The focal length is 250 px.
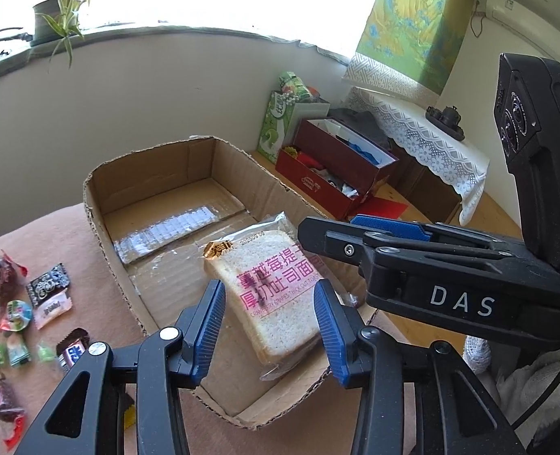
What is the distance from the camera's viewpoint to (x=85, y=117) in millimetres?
425

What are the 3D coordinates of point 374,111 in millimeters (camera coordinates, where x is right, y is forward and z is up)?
(423, 968, 513)

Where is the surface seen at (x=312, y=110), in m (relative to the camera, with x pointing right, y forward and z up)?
(0.115, 0.780, 0.396)

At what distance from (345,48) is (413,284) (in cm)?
107.3

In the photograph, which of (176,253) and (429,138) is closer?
(176,253)

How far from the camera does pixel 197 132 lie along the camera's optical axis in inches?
27.64

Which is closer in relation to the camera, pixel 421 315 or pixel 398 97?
pixel 421 315

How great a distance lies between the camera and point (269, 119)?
2.662 ft

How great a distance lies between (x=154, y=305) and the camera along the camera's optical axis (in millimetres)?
185

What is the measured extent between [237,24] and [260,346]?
2.499 feet

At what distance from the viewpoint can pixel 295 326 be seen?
174 mm

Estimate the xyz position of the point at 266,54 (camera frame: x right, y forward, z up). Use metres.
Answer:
(-0.036, 0.639, 0.533)

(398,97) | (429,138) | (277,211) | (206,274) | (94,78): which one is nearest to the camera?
(206,274)

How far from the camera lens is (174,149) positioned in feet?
0.85

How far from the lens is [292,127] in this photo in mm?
780

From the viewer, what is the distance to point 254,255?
0.20 m

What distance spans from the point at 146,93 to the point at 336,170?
0.59 meters

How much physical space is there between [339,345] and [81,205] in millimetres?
311

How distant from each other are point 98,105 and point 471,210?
4.051 feet

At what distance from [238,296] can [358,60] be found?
3.461 ft

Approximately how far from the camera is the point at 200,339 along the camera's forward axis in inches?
3.03

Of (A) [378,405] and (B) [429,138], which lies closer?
(A) [378,405]

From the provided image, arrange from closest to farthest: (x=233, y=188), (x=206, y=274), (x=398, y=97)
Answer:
(x=206, y=274) < (x=233, y=188) < (x=398, y=97)
